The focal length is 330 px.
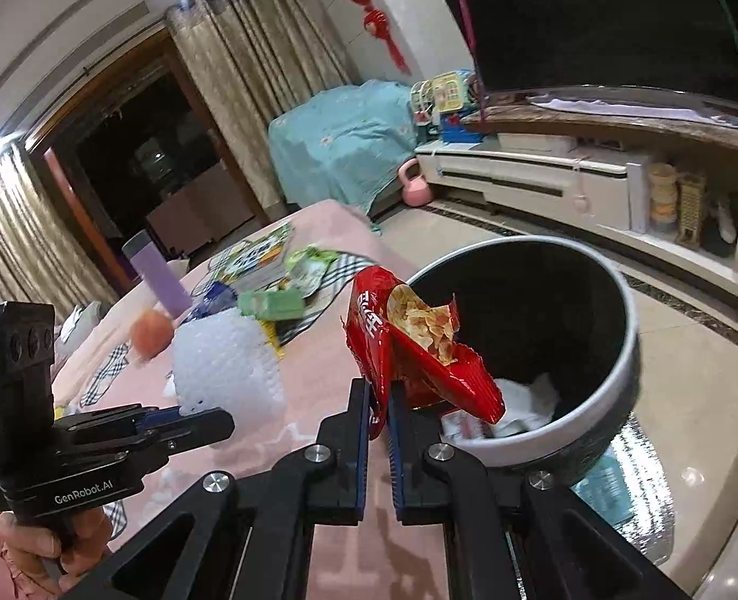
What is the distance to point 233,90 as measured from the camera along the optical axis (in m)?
1.956

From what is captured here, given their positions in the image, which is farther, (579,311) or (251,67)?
(251,67)

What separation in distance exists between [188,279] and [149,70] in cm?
291.5

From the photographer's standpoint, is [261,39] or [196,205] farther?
[196,205]

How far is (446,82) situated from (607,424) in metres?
1.552

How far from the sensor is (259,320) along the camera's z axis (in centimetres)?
35.2

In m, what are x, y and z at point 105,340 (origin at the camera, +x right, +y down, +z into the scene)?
(-1.480, 0.221, 1.399)

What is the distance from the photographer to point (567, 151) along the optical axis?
0.855 m

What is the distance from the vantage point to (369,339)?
120mm

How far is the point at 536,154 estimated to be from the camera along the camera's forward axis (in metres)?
0.948

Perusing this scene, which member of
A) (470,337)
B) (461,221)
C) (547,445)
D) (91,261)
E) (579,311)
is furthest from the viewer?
(91,261)

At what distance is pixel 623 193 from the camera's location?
69.2cm

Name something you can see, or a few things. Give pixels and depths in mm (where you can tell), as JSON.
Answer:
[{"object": "black liner", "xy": [553, 406]}, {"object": "red snack bag", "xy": [420, 349], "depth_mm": 117}, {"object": "foam net", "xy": [226, 365]}]

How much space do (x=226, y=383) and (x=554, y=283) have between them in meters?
0.274

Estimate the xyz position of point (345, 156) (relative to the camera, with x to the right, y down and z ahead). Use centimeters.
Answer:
(-11.9, -73.8, 157.9)

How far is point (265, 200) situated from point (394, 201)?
1.164 m

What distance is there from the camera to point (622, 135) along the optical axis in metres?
0.595

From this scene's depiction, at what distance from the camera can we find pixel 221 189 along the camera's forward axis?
3.497 m
